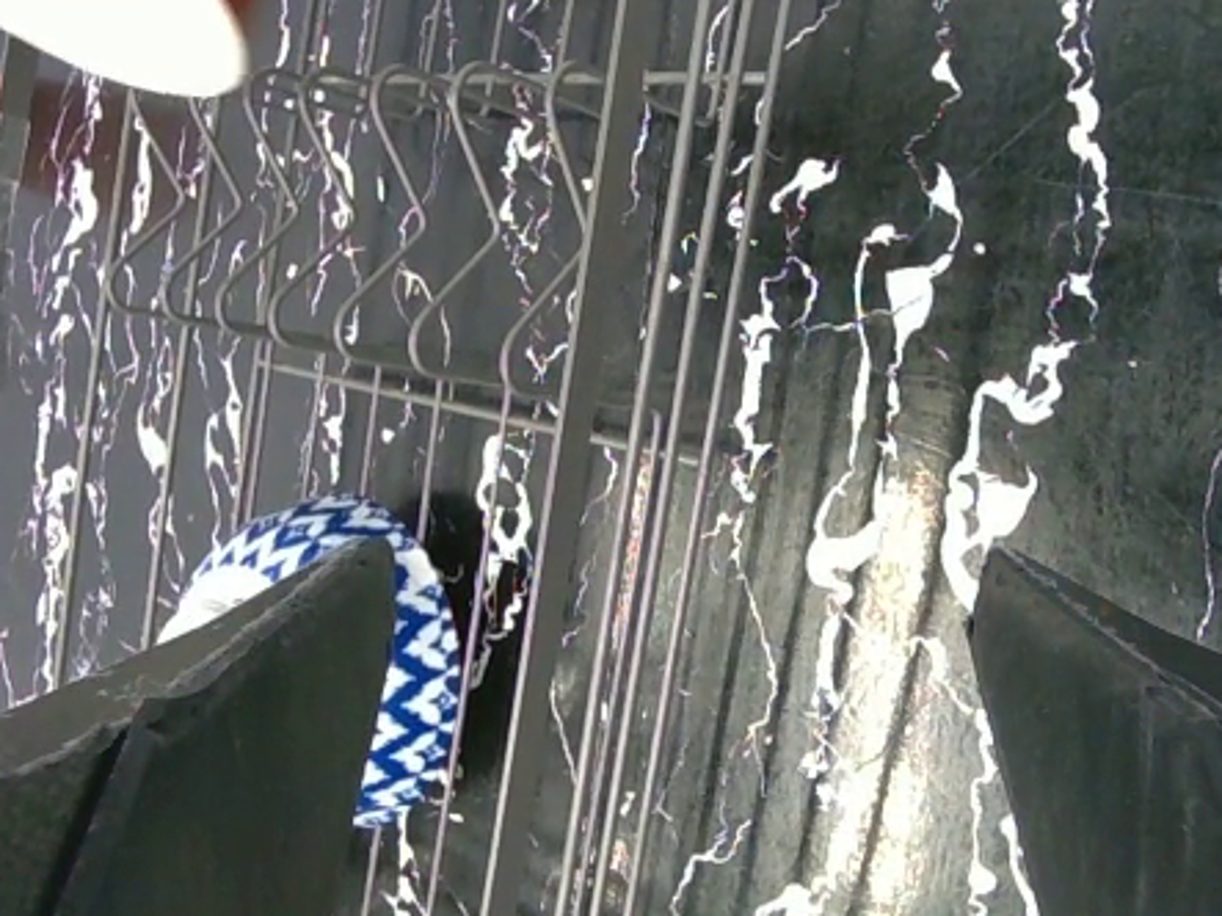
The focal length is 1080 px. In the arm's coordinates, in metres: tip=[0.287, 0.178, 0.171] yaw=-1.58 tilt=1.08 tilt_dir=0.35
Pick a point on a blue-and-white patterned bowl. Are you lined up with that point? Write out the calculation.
Blue-and-white patterned bowl: pixel (282, 542)
Where the gripper would land if lowered straight down: (1017, 550)
Error right in the picture ~ -0.217 m
Error up in the picture ~ 0.004 m
Picture right, in the arm's axes = (cos(yaw), sin(yaw)) = (cos(-1.58), sin(-1.58)) = (-0.009, -1.000)
Picture up, in the arm's axes = (-sin(yaw), cos(yaw)) = (1.000, -0.009)
Move = error right * picture right + error up * picture up = -0.217 * (-0.009, -1.000) + 0.004 * (1.000, -0.009) = (0.006, 0.217) m
Goal = tip + move = (0.287, 0.178) + (0.006, 0.217) = (0.293, 0.395) m
Distance to move = sqrt(0.006**2 + 0.217**2) = 0.217 m
Lined up (within 0.02 m)? 0.217 >= 0.02, so no
